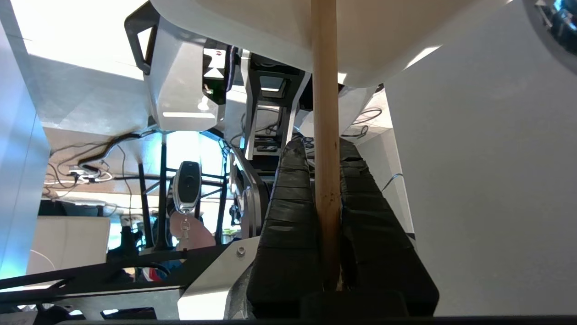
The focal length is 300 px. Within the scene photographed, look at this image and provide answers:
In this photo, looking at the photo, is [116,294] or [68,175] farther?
[68,175]

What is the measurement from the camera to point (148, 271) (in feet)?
1.110

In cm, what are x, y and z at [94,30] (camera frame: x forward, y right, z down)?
(83.1, -54.7, -36.9)

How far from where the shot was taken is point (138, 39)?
1.874ft

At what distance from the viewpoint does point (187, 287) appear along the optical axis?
0.322 meters

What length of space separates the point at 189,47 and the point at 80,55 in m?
0.589

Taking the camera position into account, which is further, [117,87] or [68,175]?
[68,175]

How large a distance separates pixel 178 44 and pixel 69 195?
2.199 m

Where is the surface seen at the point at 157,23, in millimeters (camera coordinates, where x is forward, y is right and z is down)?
(533, -237, -250)

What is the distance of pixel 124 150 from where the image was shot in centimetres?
156.0

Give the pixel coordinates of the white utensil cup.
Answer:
(363, 37)

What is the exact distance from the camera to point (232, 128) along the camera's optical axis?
1.396 meters

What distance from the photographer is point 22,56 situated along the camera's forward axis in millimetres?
893

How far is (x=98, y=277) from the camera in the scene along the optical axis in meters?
0.310

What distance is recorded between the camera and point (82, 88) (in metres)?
1.061

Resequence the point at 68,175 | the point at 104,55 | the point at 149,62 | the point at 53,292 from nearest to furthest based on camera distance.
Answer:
the point at 53,292 < the point at 149,62 < the point at 104,55 < the point at 68,175

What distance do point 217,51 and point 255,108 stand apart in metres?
0.152

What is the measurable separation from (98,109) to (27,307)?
1.096 metres
